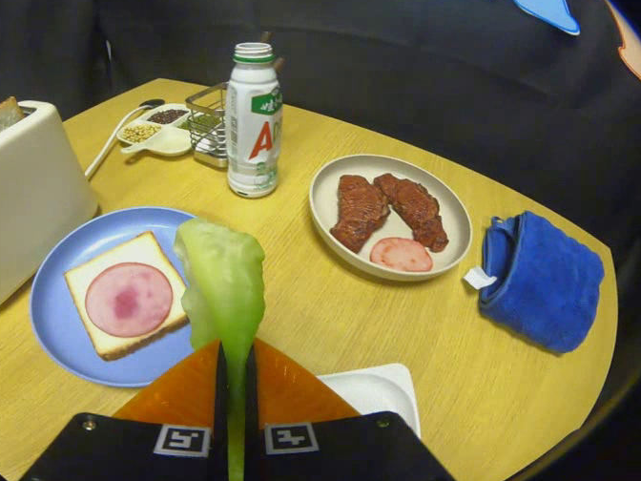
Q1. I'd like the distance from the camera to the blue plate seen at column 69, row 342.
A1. about 19.1 centimetres

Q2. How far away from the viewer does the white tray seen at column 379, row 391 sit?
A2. about 22.9 centimetres

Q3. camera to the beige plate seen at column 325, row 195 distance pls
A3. about 39.0 centimetres

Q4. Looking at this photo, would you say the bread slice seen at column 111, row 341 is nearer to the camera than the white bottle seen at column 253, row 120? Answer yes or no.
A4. yes

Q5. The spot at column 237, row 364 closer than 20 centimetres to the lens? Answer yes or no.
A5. yes

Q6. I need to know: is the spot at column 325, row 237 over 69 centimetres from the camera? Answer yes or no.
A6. no

